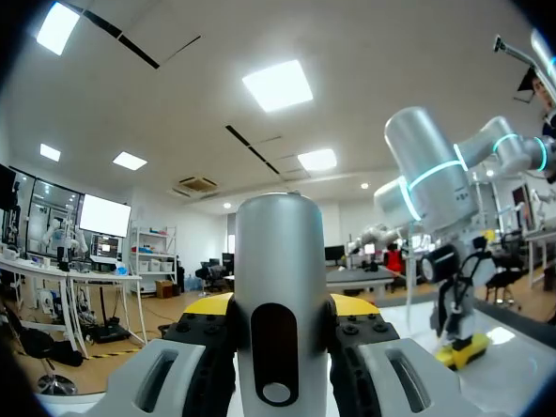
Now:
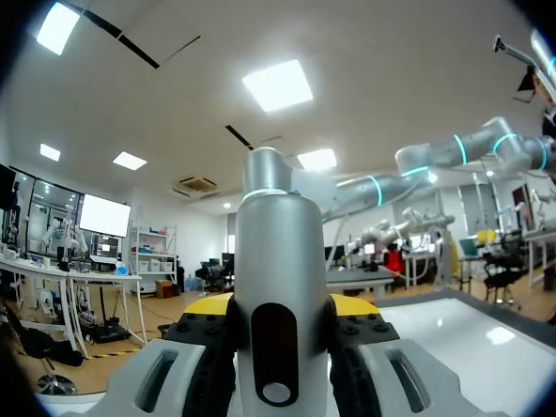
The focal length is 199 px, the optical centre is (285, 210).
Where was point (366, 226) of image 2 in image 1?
[366, 226]
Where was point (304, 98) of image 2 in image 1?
[304, 98]
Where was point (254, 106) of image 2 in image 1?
[254, 106]
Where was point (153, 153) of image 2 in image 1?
[153, 153]
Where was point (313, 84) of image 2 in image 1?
[312, 84]
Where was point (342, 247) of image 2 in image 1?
[342, 247]
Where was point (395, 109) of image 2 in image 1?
[395, 109]
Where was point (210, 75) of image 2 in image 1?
[210, 75]
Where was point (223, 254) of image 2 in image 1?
[224, 255]
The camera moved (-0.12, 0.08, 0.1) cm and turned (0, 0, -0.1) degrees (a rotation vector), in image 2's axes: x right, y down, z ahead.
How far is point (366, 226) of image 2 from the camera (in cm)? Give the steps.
Same point in image 1: (366, 226)
Lens distortion: small
Corrected for the turn = (366, 226) rotated by (0, 0, 0.1) degrees = (366, 226)
Shift in x = 366 − 366 = 0 px, too small to triangulate
Estimated depth ≈ 497.8 cm
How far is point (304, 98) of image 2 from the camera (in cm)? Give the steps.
Same point in image 1: (304, 98)
Lens distortion: too large to triangulate
Estimated depth ≈ 193.8 cm
